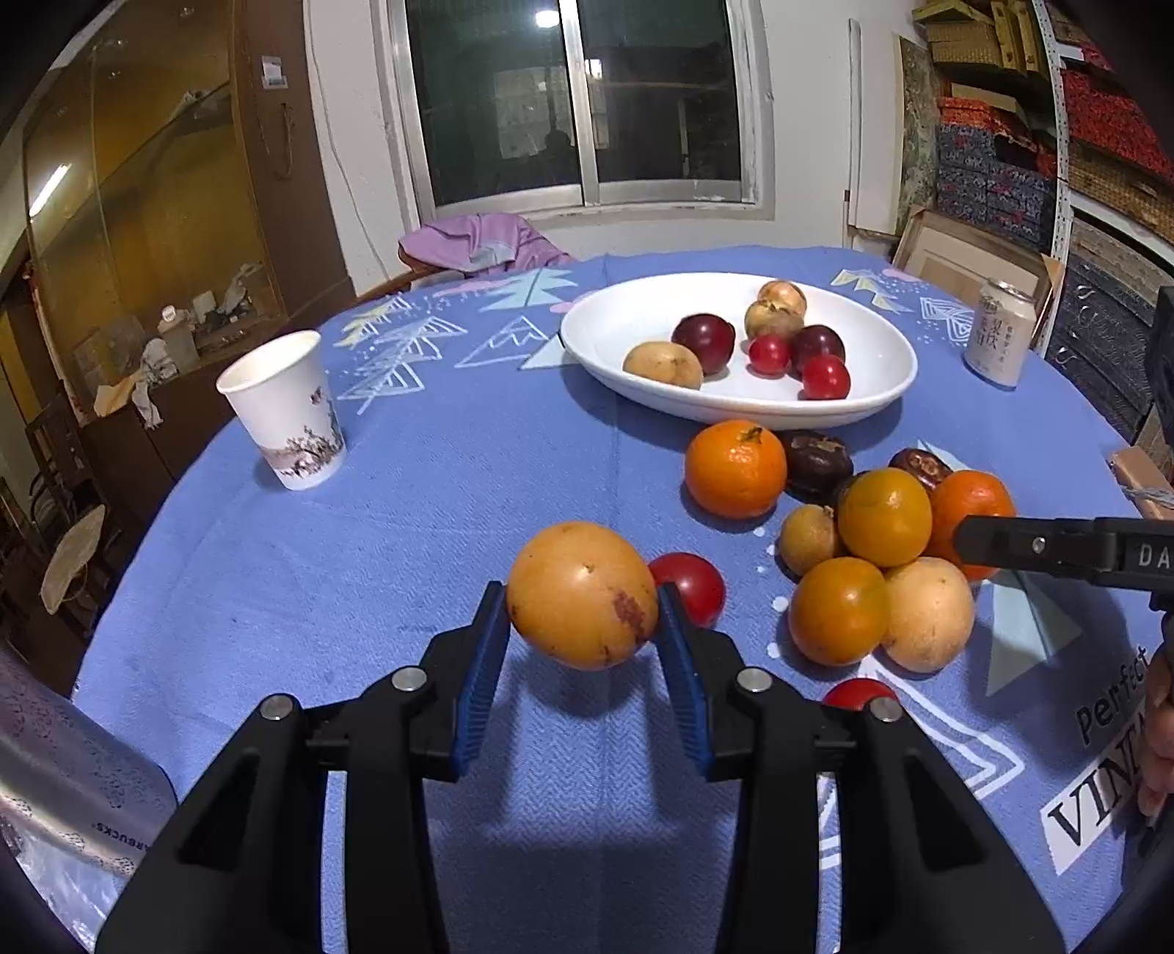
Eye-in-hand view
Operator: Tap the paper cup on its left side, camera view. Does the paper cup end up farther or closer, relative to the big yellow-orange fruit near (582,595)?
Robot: Closer
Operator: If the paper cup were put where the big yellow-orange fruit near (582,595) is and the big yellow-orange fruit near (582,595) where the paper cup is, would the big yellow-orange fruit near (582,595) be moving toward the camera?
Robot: No
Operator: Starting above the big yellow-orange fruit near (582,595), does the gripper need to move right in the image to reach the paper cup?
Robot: No
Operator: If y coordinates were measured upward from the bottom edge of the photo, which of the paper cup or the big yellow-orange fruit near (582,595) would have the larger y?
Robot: The paper cup
